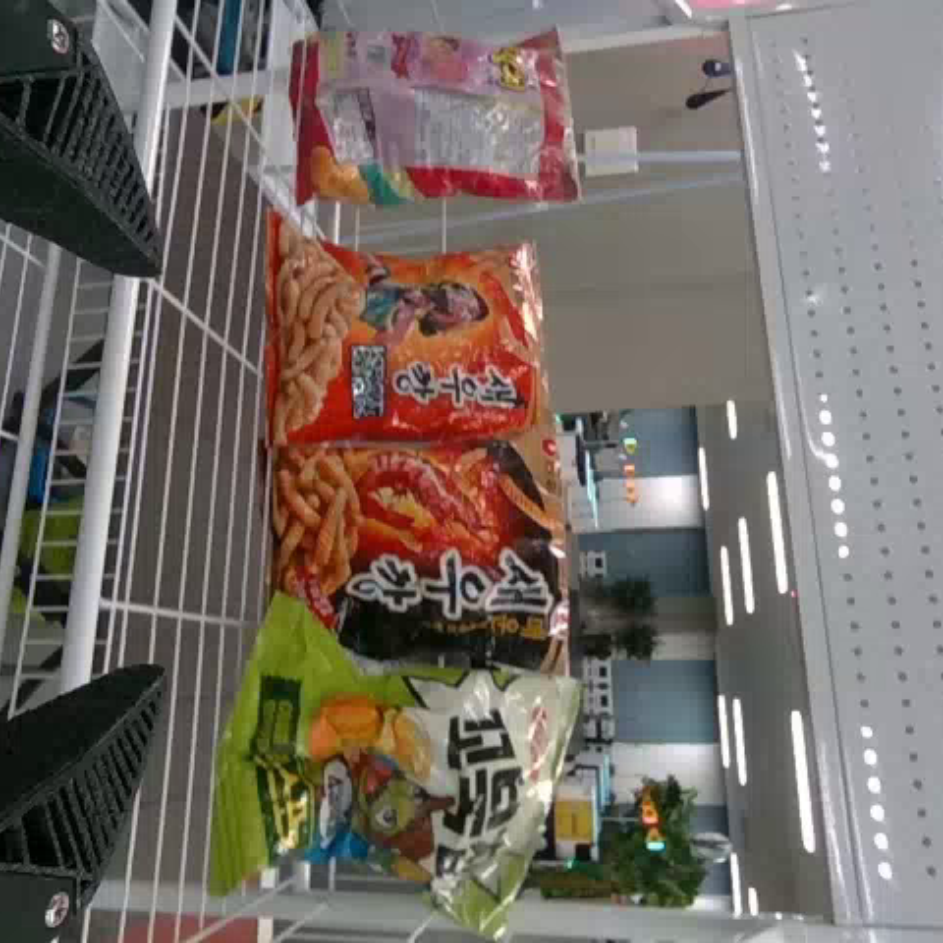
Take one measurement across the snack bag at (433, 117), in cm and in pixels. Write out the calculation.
Real size ≈ 21.3 cm
Edges: (297, 119), (570, 117)
Size in the image = √((570 - 297)² + (119 - 117)²) = 273 px
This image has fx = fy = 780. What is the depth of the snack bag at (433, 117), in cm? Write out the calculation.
Distance = focal length · real size / size in the image = 780 · 21.3 / 273 = 60.9 cm
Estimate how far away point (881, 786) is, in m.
0.473
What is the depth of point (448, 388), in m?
0.555
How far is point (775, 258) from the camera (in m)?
0.575
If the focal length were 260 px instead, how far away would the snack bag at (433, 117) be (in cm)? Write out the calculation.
Distance = focal length · real size / size in the image = 260 · 21.3 / 273 = 20.3 cm
